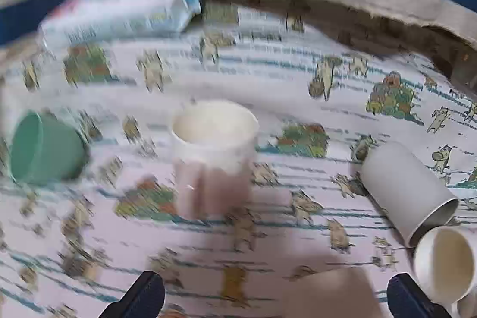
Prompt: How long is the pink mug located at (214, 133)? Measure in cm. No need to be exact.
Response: 12 centimeters

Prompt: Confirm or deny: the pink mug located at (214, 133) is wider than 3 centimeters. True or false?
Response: true

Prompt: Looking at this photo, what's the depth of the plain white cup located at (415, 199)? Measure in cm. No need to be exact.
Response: 25 centimeters

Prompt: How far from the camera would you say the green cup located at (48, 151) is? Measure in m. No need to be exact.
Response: 0.23 meters

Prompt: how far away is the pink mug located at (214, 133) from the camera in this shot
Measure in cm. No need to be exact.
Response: 26 centimeters

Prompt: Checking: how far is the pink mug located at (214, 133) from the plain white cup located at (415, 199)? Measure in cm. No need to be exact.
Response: 22 centimeters

